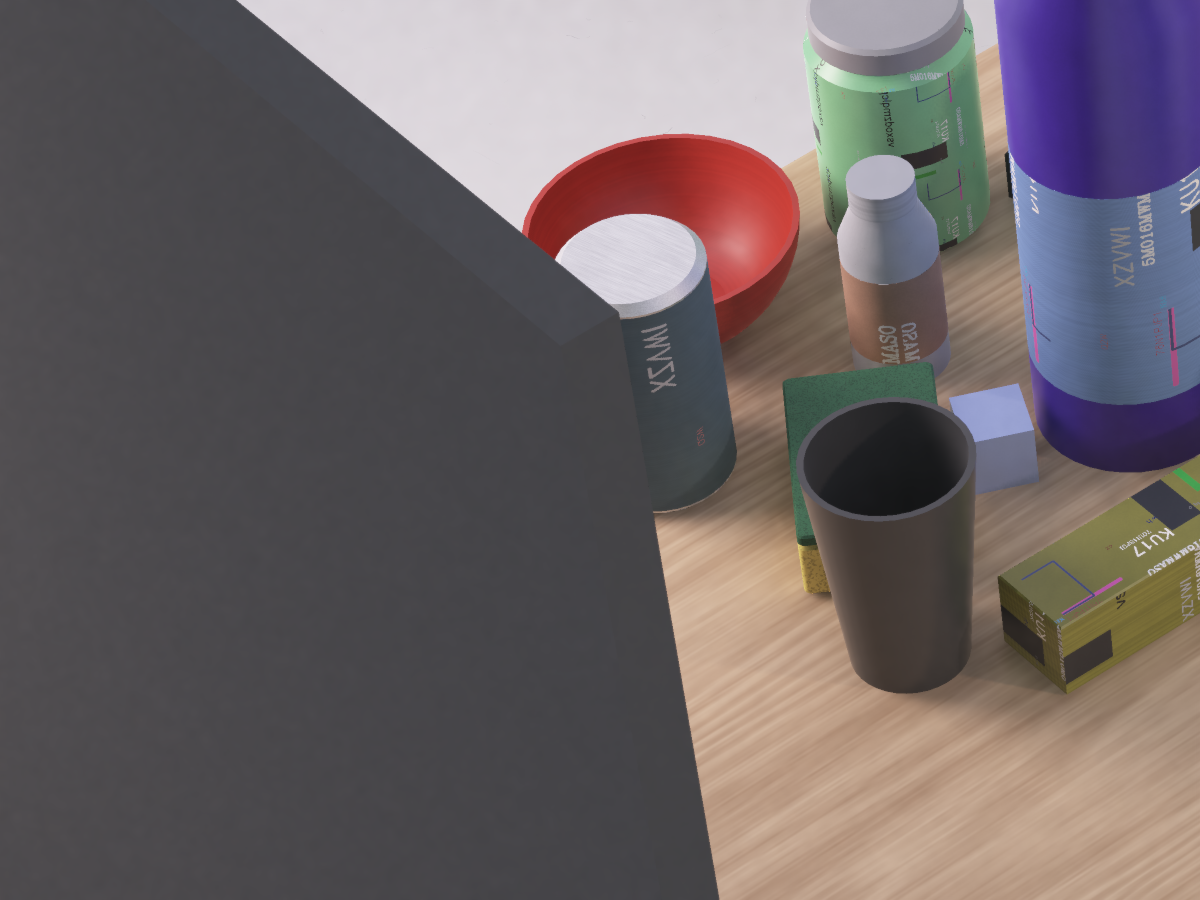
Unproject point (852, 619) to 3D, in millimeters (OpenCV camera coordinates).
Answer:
(104, 70, 2078)

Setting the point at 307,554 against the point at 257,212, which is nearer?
the point at 257,212

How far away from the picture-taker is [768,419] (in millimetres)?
2235

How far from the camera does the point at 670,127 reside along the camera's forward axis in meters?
3.385

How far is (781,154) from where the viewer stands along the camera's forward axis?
335.0 centimetres

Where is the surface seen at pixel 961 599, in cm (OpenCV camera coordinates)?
(14.8, 6.1, 207.4)

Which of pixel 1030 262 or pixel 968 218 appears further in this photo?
pixel 968 218

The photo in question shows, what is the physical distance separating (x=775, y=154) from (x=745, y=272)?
1.061 meters

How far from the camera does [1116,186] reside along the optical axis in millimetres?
2070

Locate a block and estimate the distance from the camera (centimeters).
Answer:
(999, 437), 216.2 centimeters

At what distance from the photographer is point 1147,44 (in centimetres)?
202.4

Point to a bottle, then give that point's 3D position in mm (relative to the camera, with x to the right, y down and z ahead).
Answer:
(891, 269), at (126, -78, 2190)

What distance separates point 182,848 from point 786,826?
0.251m

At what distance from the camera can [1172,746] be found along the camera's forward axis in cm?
205.9

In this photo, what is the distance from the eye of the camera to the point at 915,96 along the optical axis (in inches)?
87.81

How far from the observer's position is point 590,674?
150.0 cm

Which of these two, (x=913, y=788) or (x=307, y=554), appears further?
(x=913, y=788)

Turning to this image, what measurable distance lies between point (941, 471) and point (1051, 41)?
185 millimetres

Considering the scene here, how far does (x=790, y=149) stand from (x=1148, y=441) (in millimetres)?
1206
